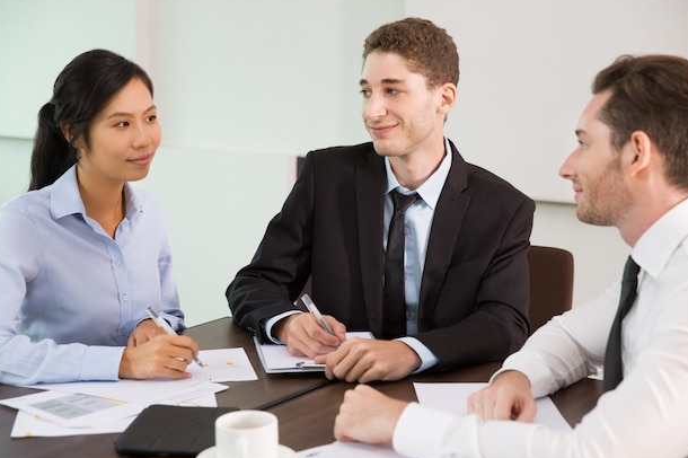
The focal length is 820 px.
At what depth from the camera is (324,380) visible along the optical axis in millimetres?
1681

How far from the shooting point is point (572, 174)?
4.95ft

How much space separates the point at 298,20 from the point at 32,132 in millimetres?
1896

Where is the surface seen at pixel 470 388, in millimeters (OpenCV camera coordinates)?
(255, 320, 1648)

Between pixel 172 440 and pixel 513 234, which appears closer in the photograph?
pixel 172 440

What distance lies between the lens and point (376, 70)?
2.18 metres

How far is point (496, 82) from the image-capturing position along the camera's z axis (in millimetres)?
3141

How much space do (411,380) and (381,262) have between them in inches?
18.9

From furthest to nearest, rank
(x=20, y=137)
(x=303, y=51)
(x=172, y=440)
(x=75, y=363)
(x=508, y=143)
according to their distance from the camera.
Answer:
1. (x=20, y=137)
2. (x=303, y=51)
3. (x=508, y=143)
4. (x=75, y=363)
5. (x=172, y=440)

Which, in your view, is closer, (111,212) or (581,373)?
(581,373)

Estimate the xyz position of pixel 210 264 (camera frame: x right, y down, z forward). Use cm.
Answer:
(-68, 18, 415)

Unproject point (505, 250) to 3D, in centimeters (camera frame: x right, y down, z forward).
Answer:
(41, 6, 210)

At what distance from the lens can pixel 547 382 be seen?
1601 mm

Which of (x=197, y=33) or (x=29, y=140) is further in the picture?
(x=29, y=140)

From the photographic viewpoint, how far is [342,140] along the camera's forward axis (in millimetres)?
3732

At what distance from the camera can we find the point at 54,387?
161 centimetres

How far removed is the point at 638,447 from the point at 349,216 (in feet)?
3.93

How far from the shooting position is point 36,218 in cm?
191

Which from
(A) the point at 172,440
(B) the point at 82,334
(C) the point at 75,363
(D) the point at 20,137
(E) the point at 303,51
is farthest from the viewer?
(D) the point at 20,137

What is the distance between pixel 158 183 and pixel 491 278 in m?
2.58

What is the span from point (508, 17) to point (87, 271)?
6.19 feet

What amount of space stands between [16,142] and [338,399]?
399cm

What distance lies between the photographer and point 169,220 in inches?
168
